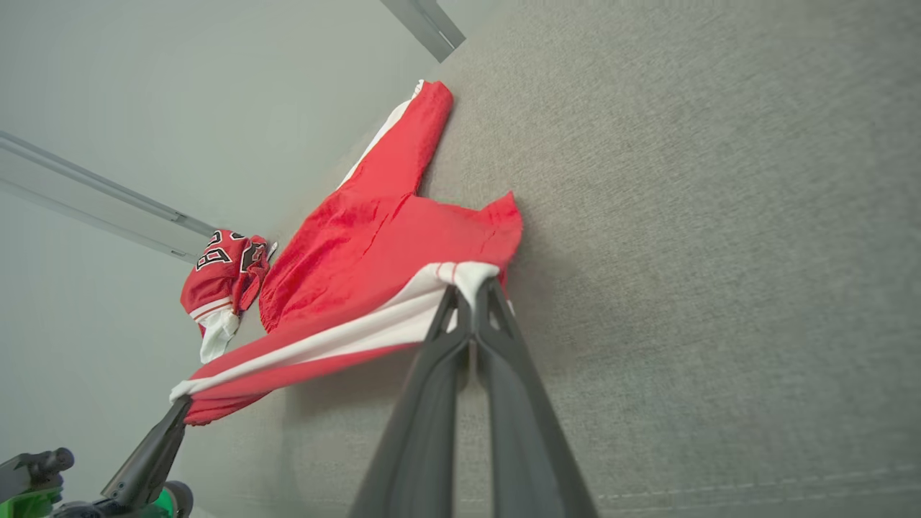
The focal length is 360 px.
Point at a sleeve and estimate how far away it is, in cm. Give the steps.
Pixel: (388, 170)
Endpoints: (373, 193), (448, 90)
Size in the image = sqrt((448 - 373)^2 + (193 - 90)^2) = 127 px
Actual size: about 12.7 cm
Depth = focal length * actual size / size in the image = 360 * 12.7 / 127 = 36.0 cm
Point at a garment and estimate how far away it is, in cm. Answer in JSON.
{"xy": [356, 268], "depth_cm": 31.6}
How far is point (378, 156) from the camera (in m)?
0.37
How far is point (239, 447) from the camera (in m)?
0.40
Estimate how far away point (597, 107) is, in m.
0.23
